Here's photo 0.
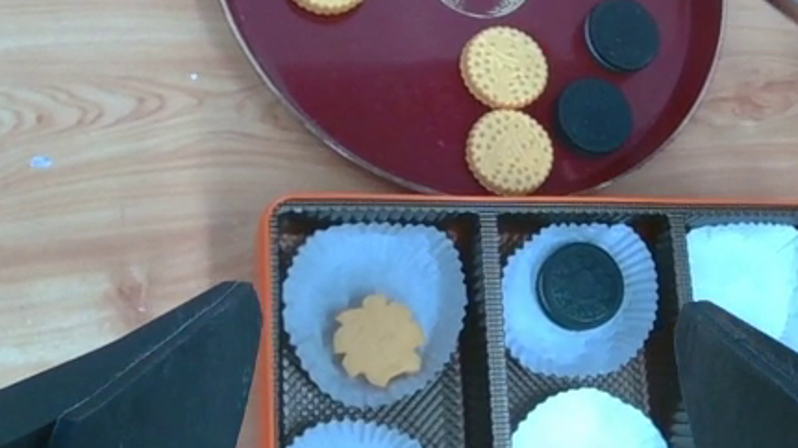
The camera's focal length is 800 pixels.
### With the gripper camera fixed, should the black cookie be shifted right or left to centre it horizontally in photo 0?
left

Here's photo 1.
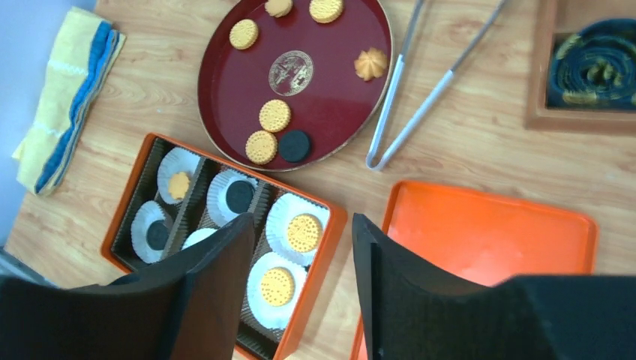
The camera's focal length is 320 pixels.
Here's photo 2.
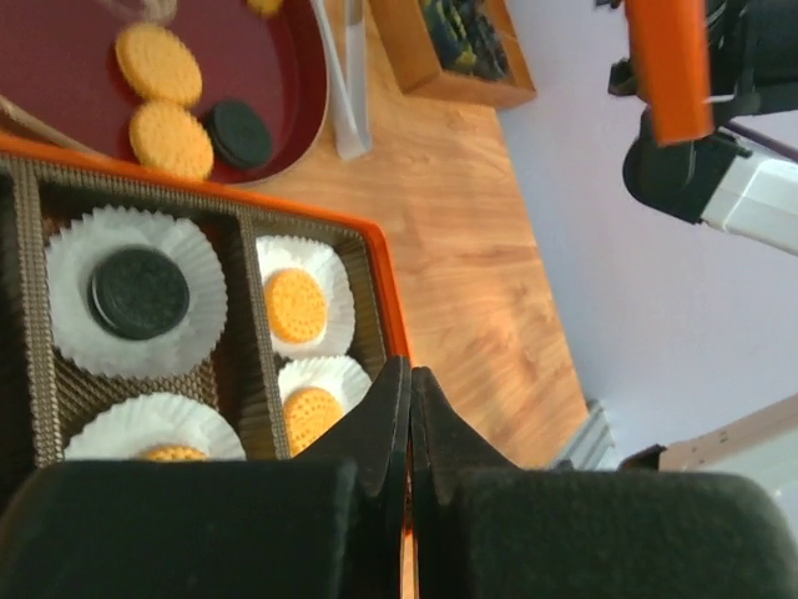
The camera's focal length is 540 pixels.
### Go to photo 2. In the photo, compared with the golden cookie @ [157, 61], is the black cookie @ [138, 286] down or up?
down

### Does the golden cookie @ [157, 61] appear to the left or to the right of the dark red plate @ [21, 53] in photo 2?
right

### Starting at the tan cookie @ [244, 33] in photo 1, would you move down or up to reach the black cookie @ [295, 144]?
down

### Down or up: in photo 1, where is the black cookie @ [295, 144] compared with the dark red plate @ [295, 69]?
down

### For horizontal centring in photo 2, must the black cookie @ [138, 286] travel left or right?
right

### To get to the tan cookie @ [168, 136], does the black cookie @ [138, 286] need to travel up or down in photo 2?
up

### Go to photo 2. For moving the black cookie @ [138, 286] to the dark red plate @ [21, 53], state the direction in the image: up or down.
up

